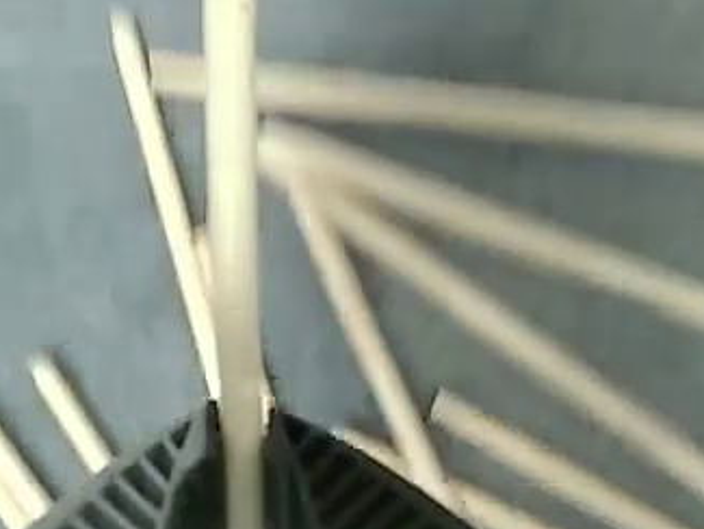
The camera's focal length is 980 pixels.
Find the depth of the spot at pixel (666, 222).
Estimated at 22.2 centimeters.
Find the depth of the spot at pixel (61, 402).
Estimated at 22.2 centimeters.
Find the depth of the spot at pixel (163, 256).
Estimated at 22.2 centimeters.
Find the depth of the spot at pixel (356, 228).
Estimated at 22.0 centimeters.
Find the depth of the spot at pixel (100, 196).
Estimated at 22.2 centimeters.
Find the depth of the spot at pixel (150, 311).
Estimated at 22.3 centimeters.
